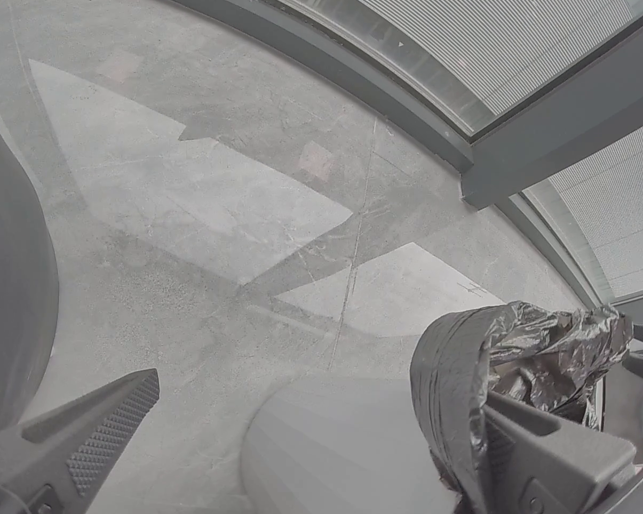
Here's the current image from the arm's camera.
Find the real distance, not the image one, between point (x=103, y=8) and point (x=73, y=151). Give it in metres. Roughly 0.306 m.
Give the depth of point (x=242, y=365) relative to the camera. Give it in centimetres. Roughly 27.1 cm.
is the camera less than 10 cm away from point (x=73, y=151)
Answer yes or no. No.
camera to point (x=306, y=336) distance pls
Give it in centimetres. Roughly 31.9 cm.
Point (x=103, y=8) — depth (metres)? Roughly 0.258 m.
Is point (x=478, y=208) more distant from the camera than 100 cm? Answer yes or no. No.
